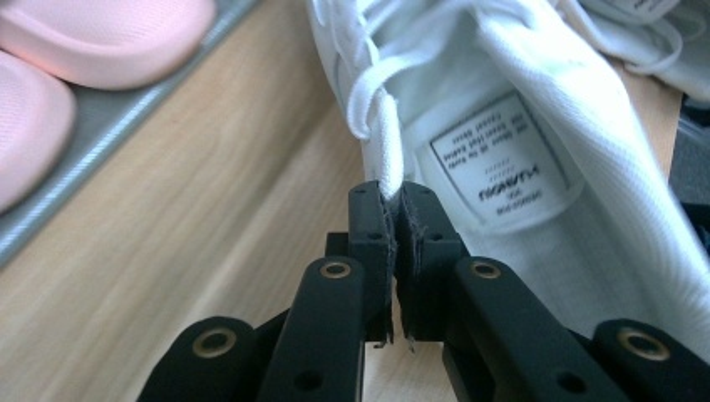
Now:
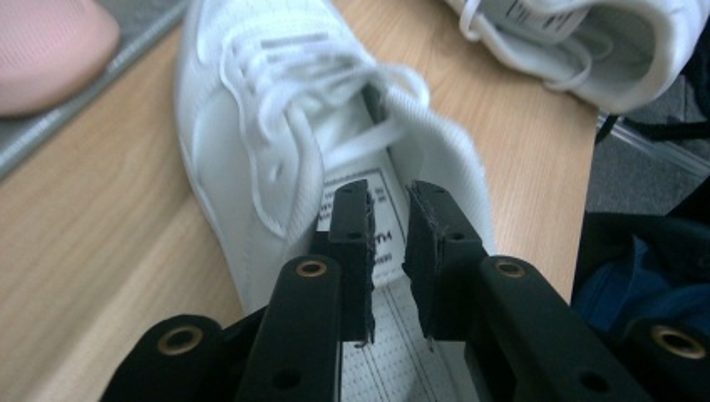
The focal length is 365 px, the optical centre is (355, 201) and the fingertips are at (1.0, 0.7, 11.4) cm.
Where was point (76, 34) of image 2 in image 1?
[184, 9]
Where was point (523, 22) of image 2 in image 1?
[612, 2]
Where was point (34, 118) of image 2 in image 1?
[142, 90]
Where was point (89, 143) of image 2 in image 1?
[188, 117]
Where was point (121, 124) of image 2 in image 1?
[214, 100]
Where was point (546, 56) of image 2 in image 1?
[631, 37]
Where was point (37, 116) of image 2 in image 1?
[145, 89]
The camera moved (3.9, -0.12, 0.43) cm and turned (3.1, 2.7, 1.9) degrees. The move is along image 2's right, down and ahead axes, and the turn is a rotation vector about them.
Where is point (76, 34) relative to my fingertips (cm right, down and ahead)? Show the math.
Same point in image 1: (184, 9)
Lens distortion: small
With the camera's turn undone = (184, 9) rotated by (-3.1, -2.7, -1.9) degrees = (161, 35)
Shift in x = 161 - 76 = 85 px
Pixels from centre = 161 - 355 = -194 px
Depth = (focal length · move right - pixels from centre · move ahead) / shift = (365 · 3.9 - (-194) · 0.43) / 85 = (1423.5 - (-83.42)) / 85 = 1506.92 / 85 = 17.7 cm
Right of the camera ≈ -13.7 cm
Down from the camera ≈ -8.2 cm
Offset = (right, down, depth) - fingertips = (-13.7, -8.2, 17.7) - (1.0, 0.7, 11.4) = (-14.7, -8.9, 6.3) cm
Would closing now pinch that exact spot? no
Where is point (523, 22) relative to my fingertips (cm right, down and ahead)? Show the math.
Same point in image 1: (612, 2)
Lens distortion: small
With the camera's turn undone = (612, 2) rotated by (-3.1, -2.7, -1.9) degrees = (575, 25)
Shift in x = 575 - 523 = 52 px
Pixels from centre = 575 - 355 = 220 px
Depth = (focal length · move right - pixels from centre · move ahead) / shift = (365 · 3.9 - 220 · 0.43) / 52 = (1423.5 - 94.6) / 52 = 1328.9 / 52 = 25.6 cm
Right of the camera ≈ 11.9 cm
Down from the camera ≈ -12.7 cm
Offset = (right, down, depth) - fingertips = (11.9, -12.7, 25.6) - (1.0, 0.7, 11.4) = (10.9, -13.4, 14.2) cm
Would closing now pinch that exact spot? no
